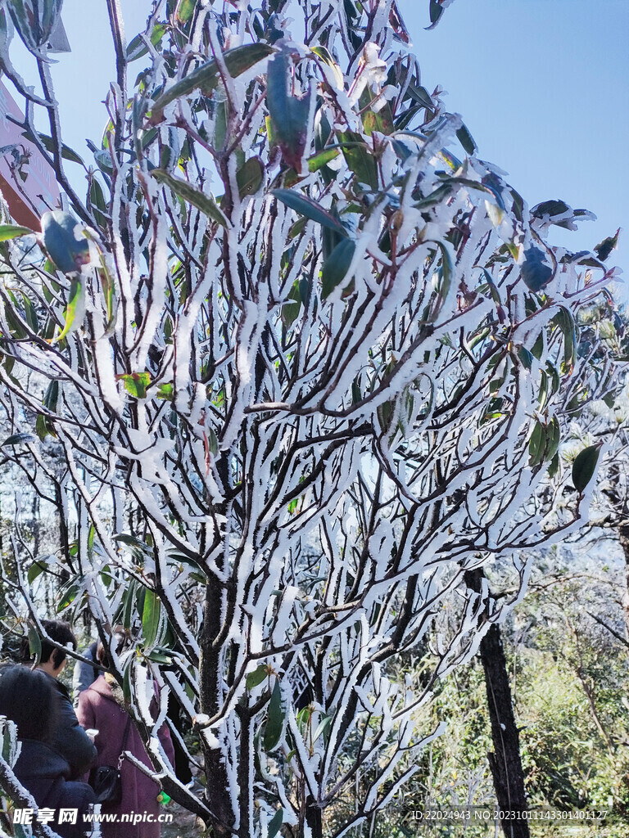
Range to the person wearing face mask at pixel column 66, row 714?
2.86 meters
